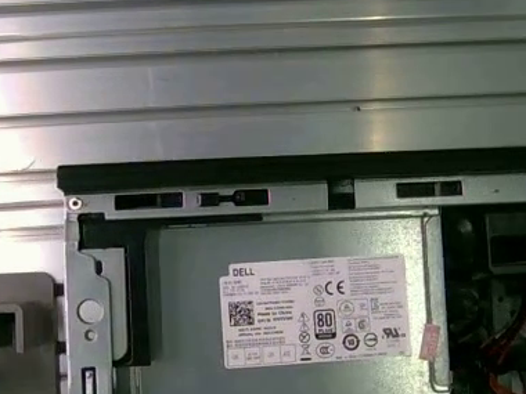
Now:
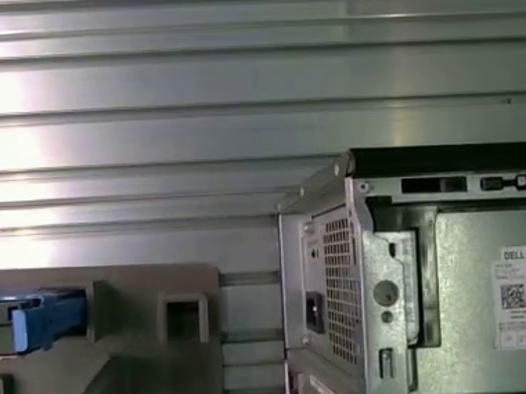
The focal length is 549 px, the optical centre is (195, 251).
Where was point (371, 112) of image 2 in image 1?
[212, 120]
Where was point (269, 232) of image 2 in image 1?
hidden
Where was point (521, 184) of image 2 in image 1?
[239, 200]
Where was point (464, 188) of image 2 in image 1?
[180, 204]
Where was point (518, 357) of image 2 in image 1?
[246, 375]
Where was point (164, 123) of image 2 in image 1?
[2, 132]
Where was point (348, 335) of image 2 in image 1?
hidden
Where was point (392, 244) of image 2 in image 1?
[99, 261]
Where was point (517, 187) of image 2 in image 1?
[235, 203]
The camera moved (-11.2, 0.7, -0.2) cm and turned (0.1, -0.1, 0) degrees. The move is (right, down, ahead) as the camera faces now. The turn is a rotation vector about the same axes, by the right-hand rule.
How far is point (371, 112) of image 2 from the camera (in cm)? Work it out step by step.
Same point in image 1: (212, 120)
Lens distortion: small
Without the rotation = (212, 120) rotated by (-0.1, 0.1, 0) degrees = (213, 121)
Parallax in x = 213 - 371 = -158 px
Pixels from centre = 213 - 195 = 18 px
Depth = (focal length * move right - pixels from centre * move ahead) / parallax = (549 * (-11.2) - 18 * (-0.2)) / (-158) = (-6148.8 - (-3.6)) / (-158) = -6145.2 / (-158) = 38.9 cm
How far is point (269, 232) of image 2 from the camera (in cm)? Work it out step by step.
Same point in image 1: hidden, so can't triangulate
Depth ~ 38.2 cm
